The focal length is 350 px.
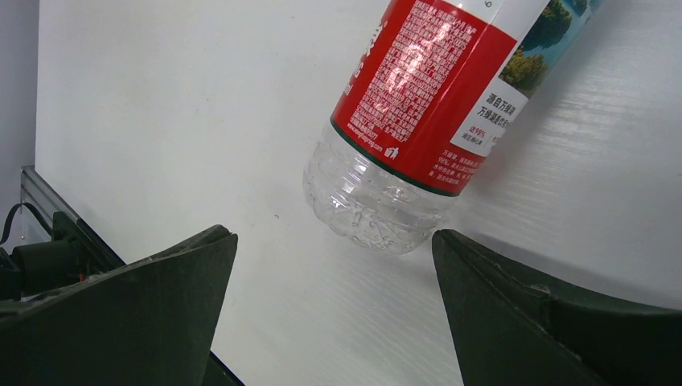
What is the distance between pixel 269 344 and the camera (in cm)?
25.3

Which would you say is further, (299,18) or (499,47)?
(299,18)

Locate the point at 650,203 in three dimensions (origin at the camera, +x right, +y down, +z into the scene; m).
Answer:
(0.114, 0.005, 0.126)

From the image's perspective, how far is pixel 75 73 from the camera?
44.7 cm

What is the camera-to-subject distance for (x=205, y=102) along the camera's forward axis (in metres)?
0.282

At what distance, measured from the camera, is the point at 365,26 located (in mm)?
191

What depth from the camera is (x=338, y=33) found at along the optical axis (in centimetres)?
20.2

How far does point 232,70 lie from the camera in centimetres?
26.0

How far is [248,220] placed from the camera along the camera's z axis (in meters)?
0.259

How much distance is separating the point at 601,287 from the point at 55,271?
536 mm

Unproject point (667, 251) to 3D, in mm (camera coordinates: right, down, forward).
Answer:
(118, 22, 124)

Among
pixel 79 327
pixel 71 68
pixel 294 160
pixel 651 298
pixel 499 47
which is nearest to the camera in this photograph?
pixel 79 327

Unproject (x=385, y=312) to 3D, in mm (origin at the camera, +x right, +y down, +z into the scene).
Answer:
(26, 68, 194)

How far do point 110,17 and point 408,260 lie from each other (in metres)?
0.414

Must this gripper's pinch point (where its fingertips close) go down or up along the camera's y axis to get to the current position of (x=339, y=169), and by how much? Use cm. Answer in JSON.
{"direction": "up", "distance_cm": 2.7}

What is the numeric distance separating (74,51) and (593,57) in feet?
1.824

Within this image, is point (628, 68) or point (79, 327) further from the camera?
point (628, 68)

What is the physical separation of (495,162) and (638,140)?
0.164 ft

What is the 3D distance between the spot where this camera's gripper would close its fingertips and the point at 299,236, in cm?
8.4

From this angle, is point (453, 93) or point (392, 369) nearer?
point (453, 93)

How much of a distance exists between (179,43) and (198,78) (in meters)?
0.043

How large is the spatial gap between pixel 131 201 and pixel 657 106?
16.63 inches

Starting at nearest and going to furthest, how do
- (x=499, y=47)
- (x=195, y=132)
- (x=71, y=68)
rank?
(x=499, y=47), (x=195, y=132), (x=71, y=68)

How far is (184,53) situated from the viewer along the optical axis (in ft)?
0.970

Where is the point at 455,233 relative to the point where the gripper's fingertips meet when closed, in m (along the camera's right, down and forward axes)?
(0.047, -0.002, -0.016)

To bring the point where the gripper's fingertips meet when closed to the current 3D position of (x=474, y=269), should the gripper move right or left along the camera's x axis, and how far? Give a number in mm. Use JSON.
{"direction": "right", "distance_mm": 44}

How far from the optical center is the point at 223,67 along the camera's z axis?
265 millimetres
